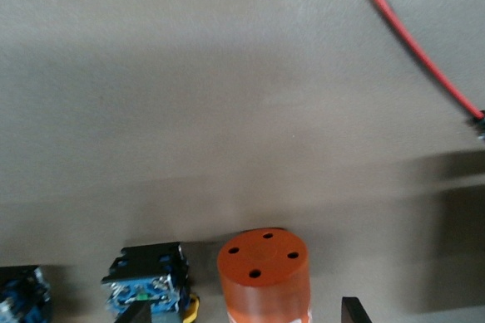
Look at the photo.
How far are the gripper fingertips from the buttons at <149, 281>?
~5.1 cm.

